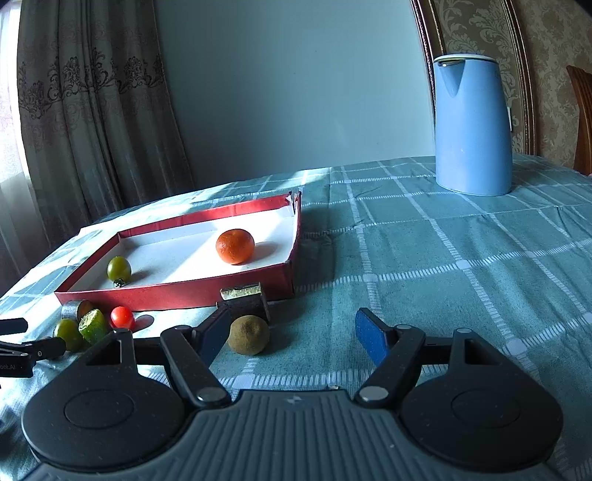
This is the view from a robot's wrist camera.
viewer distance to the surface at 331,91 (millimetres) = 974
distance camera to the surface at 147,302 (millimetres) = 247
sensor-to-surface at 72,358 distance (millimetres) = 196
